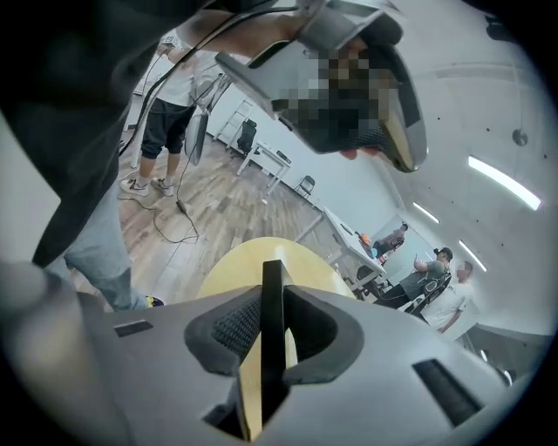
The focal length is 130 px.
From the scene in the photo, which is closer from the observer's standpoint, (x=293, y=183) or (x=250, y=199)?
(x=250, y=199)

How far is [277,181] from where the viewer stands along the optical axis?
2.71 meters

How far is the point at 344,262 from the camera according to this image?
2864 mm

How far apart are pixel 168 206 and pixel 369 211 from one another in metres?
6.32

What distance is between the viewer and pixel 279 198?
10.362 feet

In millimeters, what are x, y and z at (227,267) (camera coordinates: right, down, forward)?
(-100, 95, 248)

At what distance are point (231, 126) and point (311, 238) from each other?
12.277 feet

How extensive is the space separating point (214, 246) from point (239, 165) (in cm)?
250.7

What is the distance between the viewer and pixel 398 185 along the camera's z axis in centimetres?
394.7

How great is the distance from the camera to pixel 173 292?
0.65 metres

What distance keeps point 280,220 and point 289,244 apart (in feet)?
6.07

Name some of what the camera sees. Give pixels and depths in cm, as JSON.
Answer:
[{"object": "table", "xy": [254, 258], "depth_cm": 31.4}]

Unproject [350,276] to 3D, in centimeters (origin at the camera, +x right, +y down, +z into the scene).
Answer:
(153.9, 117.9, 246.1)

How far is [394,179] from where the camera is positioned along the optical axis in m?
3.82

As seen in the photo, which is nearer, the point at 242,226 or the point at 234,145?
the point at 242,226

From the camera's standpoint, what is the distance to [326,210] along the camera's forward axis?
4.135 feet

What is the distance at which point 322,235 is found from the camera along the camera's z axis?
3.15 metres

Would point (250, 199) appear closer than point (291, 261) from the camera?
No
